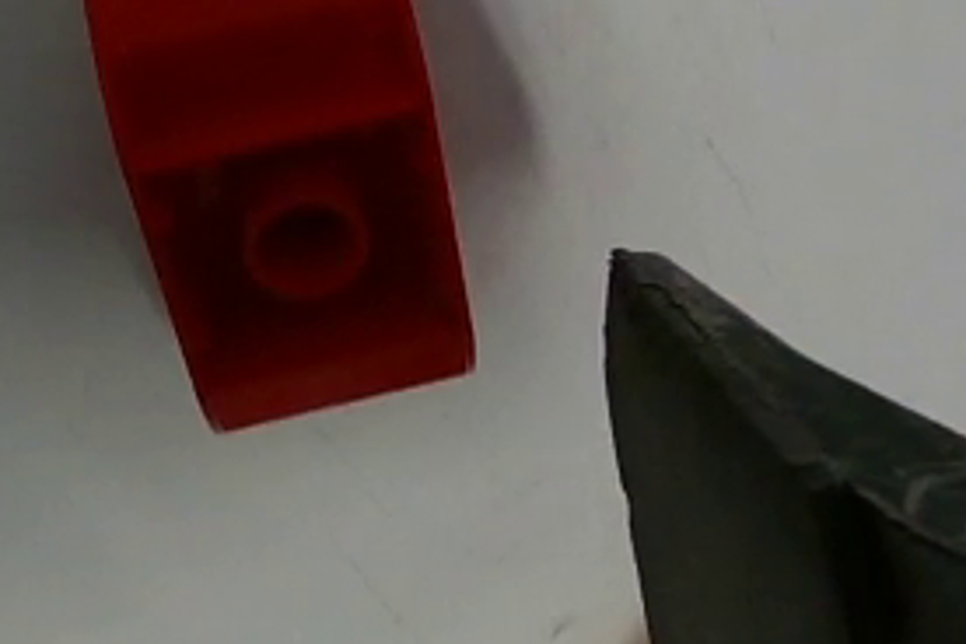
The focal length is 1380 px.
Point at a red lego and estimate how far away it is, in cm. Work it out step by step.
Location: (267, 92)
Edges: (132, 194), (435, 124)
Size in the image = sqrt((435 - 132)^2 + (194 - 124)^2) = 311 px
Actual size: about 3.2 cm
Depth = focal length * actual size / size in the image = 1380 * 3.2 / 311 = 14.2 cm
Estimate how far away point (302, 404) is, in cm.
15.9
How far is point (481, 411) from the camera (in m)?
0.191
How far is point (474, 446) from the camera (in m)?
0.194
